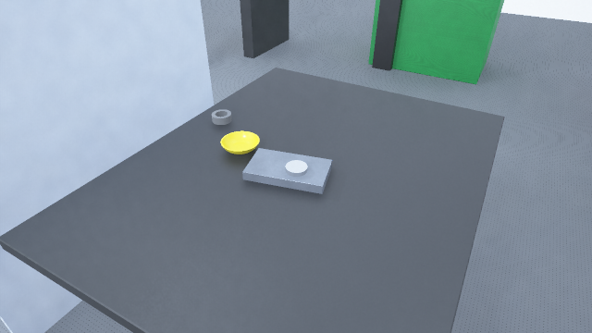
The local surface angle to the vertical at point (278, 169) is 90°.
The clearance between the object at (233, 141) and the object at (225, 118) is 8.4 centimeters.
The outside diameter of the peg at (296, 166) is 4.5 centimeters.
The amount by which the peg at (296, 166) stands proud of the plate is 1.0 centimeters.
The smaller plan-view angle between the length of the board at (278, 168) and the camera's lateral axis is 16°.
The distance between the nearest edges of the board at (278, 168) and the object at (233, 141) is 0.8 centimeters.
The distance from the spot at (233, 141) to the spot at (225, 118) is 10.2 centimeters.
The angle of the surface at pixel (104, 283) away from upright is 90°.
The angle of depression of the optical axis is 35°.
